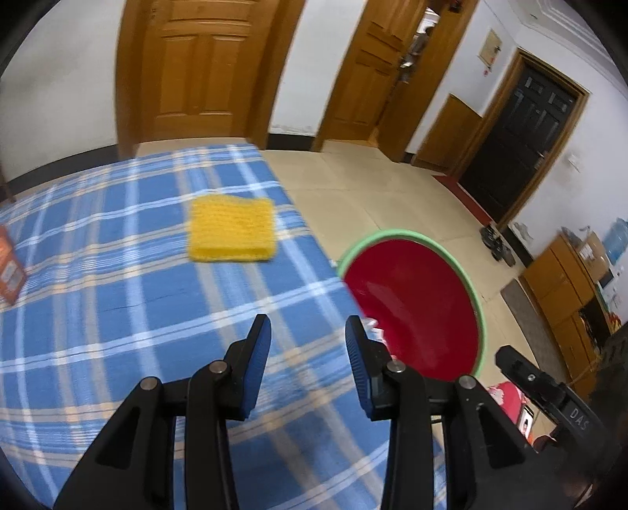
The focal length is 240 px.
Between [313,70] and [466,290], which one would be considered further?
[313,70]

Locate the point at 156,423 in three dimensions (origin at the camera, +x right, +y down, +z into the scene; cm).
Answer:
(-4.6, 4.9, 4.9)

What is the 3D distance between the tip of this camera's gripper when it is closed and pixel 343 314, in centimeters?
8.1

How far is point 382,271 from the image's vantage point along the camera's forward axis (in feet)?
1.256

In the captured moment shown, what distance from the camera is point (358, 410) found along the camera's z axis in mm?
155

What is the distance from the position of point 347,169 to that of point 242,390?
1.726 meters

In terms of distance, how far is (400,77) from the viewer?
5.764 feet

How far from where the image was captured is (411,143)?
1951 mm

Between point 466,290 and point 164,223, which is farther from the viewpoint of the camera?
point 466,290

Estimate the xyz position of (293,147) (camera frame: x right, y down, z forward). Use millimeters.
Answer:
(-121, -790, 1562)

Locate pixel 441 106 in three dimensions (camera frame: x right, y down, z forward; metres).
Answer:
(1.207, -1.414, 1.655)

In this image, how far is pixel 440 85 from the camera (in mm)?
1449

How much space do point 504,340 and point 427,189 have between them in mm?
1413

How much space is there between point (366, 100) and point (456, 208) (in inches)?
49.94

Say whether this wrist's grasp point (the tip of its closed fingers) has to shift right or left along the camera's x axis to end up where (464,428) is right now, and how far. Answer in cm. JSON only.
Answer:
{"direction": "right", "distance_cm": 4.5}

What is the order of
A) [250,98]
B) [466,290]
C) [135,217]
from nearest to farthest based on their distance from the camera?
[135,217], [466,290], [250,98]

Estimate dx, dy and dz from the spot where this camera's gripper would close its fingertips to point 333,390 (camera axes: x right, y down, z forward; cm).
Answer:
(1.7, 6.3, 3.0)

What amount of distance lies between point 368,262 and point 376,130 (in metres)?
2.427

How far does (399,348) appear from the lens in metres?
0.456

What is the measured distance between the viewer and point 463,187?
2.388m

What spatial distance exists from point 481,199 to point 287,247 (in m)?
2.881

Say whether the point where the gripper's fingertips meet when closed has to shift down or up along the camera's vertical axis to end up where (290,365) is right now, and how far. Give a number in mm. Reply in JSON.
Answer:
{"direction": "down", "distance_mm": 43}

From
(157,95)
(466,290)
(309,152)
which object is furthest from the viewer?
(309,152)

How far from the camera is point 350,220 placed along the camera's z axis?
1.240 meters

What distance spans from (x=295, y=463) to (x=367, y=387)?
10.9 centimetres

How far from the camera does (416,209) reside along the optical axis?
156.7 cm

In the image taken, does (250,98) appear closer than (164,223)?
No
